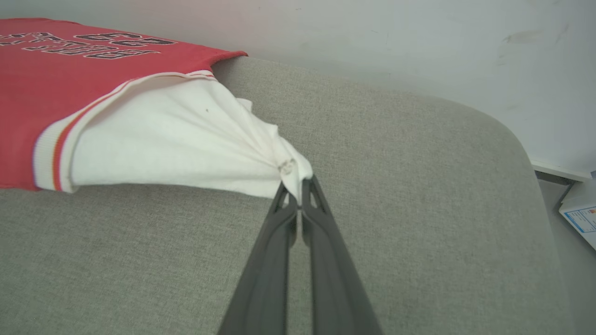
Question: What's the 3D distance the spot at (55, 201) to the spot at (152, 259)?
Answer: 10.1 cm or so.

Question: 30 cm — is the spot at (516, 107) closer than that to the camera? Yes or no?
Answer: No

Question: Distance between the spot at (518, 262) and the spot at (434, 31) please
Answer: My estimate is 35.8 cm.

